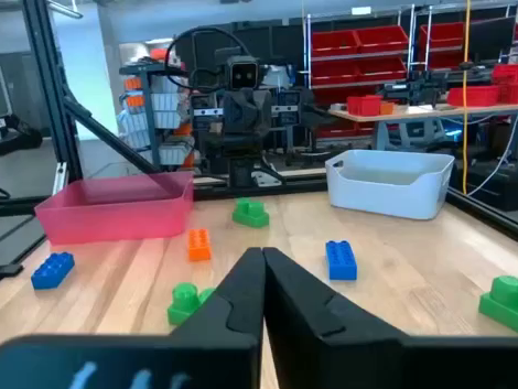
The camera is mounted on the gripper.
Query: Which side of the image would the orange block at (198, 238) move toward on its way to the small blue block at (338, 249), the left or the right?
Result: right
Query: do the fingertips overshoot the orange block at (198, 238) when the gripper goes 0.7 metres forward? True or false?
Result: true
